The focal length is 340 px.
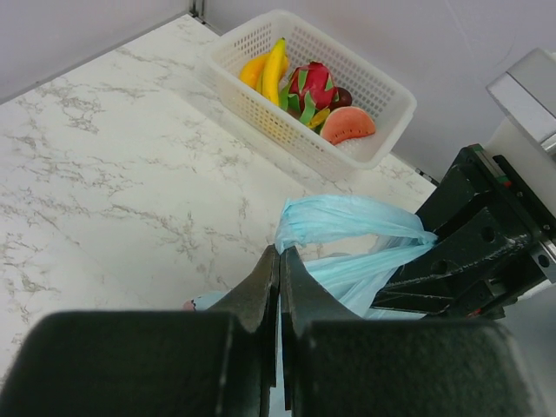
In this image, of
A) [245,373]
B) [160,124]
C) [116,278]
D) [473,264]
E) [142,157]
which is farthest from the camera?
[160,124]

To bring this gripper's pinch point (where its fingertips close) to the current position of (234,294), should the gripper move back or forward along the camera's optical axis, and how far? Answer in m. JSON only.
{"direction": "back", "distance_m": 0.057}

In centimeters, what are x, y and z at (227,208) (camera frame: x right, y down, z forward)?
(-9.0, -0.1, 55.2)

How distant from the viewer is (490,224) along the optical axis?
16.2 centimetres

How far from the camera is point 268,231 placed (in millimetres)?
552

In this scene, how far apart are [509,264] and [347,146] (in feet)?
1.706

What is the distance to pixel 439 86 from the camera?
63.3cm

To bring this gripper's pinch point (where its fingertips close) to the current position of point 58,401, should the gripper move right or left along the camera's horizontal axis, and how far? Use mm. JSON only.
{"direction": "left", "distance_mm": 18}

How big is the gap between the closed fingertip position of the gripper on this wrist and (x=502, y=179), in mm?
120

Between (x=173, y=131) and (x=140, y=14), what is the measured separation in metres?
0.288

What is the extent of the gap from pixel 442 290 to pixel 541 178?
8.9cm

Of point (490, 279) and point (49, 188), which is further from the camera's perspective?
point (49, 188)

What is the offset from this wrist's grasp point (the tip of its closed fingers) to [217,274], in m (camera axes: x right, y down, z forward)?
(-0.093, 0.076, 0.346)

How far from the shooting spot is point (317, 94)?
2.032ft

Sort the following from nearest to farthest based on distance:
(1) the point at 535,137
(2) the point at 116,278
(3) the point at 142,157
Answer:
(1) the point at 535,137
(2) the point at 116,278
(3) the point at 142,157

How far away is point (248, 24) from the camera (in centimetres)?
63.4

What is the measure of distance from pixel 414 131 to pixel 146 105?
1.770 feet

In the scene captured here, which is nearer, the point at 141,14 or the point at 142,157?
the point at 142,157

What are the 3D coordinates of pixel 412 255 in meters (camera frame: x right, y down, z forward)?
(0.074, 0.027, 0.195)

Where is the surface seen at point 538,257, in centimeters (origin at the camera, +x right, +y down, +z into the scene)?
(12.2, 2.3, 16.1)

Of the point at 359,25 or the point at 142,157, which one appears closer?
the point at 142,157

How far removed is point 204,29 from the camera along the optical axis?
2.476ft

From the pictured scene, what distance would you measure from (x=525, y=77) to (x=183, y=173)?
0.503 meters

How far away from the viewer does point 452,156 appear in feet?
2.336

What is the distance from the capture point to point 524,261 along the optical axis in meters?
0.181

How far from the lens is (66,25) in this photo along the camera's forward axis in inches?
22.40

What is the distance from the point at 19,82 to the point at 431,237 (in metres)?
0.674
